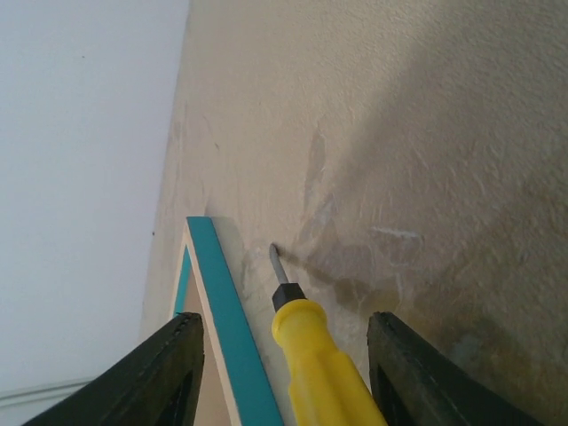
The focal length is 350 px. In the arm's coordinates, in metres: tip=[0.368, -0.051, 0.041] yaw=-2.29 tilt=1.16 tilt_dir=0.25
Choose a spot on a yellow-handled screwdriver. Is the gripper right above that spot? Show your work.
Yellow-handled screwdriver: at (328, 392)
Where the gripper would land: (309, 329)
Error right in the picture ≈ 0.016 m
Error up in the picture ≈ -0.011 m
Picture right, in the arm's axes = (cos(yaw), sin(yaw)) = (cos(-2.29), sin(-2.29)) = (-0.659, -0.752)
Picture up, in the arm's axes = (-sin(yaw), cos(yaw)) = (0.752, -0.659)
Move = error right × picture right + error up × picture up = 0.016 × (-0.659, -0.752) + (-0.011) × (0.752, -0.659) = (-0.019, -0.005) m
Goal = tip + move = (0.368, -0.051) + (-0.019, -0.005) = (0.349, -0.056) m
Length of the move = √((-0.019)² + (-0.005)²) = 0.01965 m
Lined up (within 0.02 m)? 0.01965 < 0.02, so yes
